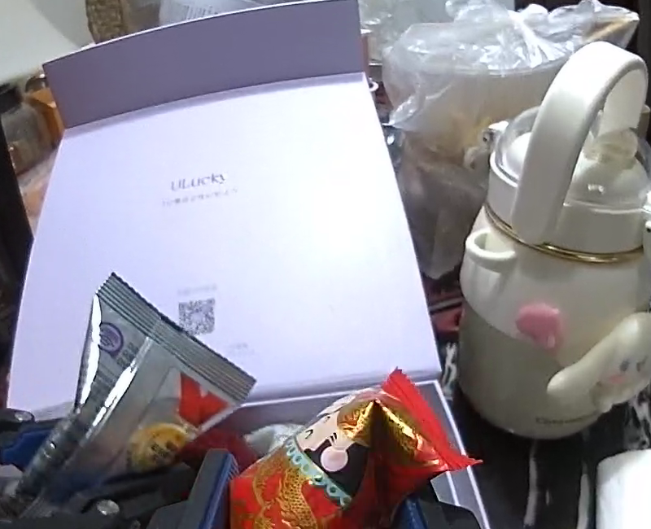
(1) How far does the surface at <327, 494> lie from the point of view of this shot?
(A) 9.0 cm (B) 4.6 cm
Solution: A
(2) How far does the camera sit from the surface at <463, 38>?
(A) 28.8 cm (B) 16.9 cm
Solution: A
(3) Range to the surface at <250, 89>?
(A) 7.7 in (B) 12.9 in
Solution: B
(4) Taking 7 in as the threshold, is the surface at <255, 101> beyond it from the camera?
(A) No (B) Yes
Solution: B
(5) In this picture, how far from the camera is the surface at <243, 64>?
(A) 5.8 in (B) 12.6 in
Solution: B
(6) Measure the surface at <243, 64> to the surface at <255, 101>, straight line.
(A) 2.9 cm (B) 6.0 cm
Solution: A
